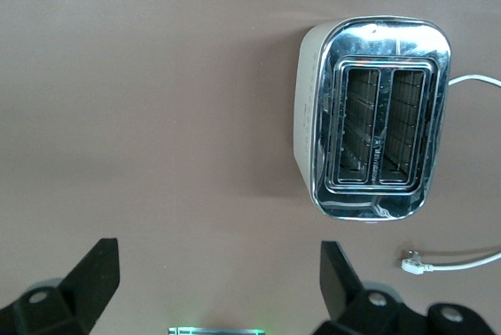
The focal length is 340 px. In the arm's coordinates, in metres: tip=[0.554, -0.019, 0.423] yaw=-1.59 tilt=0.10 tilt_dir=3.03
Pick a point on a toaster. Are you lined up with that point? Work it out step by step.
Toaster: pixel (372, 131)
Going straight down, the gripper lands at: (238, 103)
Offset right in the picture ~ 0.162 m
Offset up in the picture ~ -0.007 m
Picture right, in the arm's axes = (cos(yaw), sin(yaw)) = (cos(-1.59), sin(-1.59)) = (-0.019, -1.000)
Picture up, in the arm's axes = (-sin(yaw), cos(yaw)) = (1.000, -0.019)
Move = offset right * picture right + offset up * picture up = 0.162 * (-0.019, -1.000) + (-0.007) * (1.000, -0.019) = (-0.010, -0.162) m
New position = tip + move = (0.554, -0.019) + (-0.010, -0.162) = (0.544, -0.181) m
Distance to move = sqrt((-0.010)**2 + (-0.162)**2) = 0.162 m
Lined up (within 0.02 m)? 0.162 >= 0.02, so no
